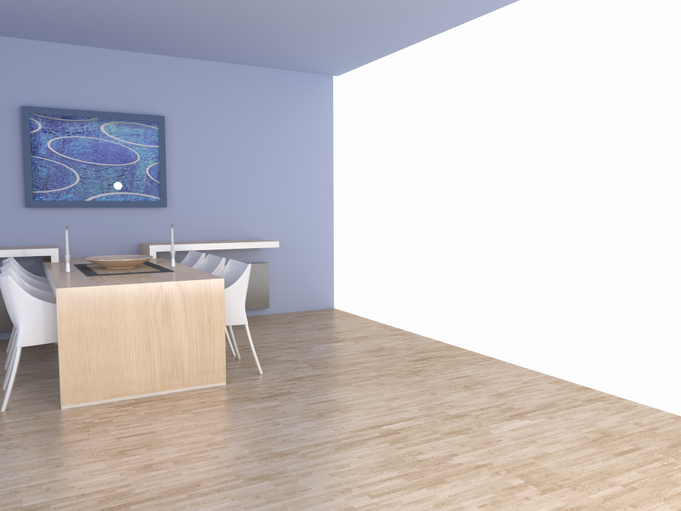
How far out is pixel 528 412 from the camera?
3.39 m

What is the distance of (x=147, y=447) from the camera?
115 inches

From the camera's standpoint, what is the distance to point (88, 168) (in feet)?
18.2

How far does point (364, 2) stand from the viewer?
4.38 metres

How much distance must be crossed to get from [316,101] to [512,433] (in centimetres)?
465

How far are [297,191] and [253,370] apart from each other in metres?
2.83

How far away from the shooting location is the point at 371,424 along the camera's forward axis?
10.6 ft

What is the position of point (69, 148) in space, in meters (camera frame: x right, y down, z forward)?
(-2.51, -0.99, 5.45)

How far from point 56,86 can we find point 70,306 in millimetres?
2894

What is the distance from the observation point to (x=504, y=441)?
2.98 m

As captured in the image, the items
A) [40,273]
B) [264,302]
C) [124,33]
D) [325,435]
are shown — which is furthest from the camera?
[264,302]

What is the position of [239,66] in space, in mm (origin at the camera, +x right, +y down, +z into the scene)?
(-1073, -1994, 6239)

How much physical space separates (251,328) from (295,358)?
131cm

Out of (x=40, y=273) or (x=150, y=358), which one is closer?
(x=150, y=358)

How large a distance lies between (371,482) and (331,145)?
4.85 meters

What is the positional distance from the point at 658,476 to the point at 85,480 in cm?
250

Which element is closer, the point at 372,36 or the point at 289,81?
the point at 372,36

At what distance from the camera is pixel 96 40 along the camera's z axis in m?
5.35

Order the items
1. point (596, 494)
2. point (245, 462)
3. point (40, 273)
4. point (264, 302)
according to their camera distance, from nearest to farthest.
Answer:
point (596, 494) < point (245, 462) < point (40, 273) < point (264, 302)

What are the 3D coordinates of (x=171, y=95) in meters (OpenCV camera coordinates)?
(-1.70, -1.61, 5.92)

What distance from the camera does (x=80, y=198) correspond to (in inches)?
217

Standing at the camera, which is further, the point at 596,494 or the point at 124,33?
the point at 124,33

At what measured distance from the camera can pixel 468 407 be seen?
3.49 m
